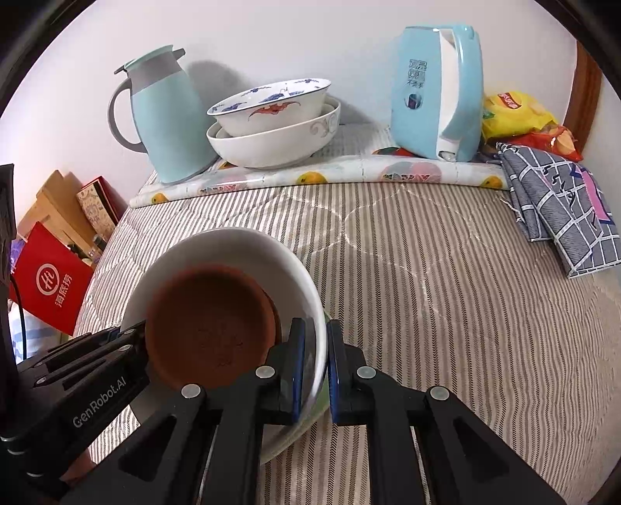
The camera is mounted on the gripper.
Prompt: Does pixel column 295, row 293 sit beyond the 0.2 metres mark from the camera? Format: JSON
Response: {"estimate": false}

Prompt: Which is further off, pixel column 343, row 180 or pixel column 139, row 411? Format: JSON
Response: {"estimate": "pixel column 343, row 180"}

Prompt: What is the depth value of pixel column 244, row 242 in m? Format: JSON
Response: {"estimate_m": 0.128}

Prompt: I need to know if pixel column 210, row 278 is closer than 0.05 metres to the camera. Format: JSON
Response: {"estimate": false}

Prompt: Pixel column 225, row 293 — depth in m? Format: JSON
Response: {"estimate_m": 0.125}

